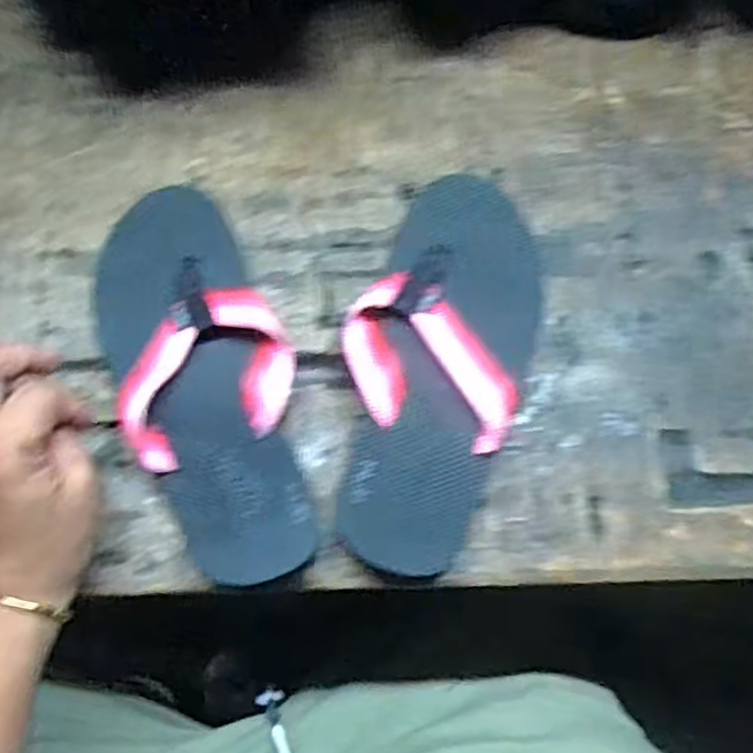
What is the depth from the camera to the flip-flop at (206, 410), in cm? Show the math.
Opposite edges: (155, 189), (257, 585)
Physical span parallel to the image plane ≈ 23.3 cm
Span in pixels = √((257 − 155)² + (585 − 189)²) = 409 px
Focal length ≈ 740 px
Distance = focal length × physical span / span in pixels = 740 × 23.3 / 409 = 42.2 cm
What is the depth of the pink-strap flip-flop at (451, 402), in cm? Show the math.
Opposite edges: (490, 179), (375, 573)
Physical span parallel to the image plane ≈ 23.6 cm
Span in pixels = √((490 − 375)² + (573 − 179)²) = 410 px
Distance = focal length × physical span / span in pixels = 740 × 23.6 / 410 = 42.6 cm
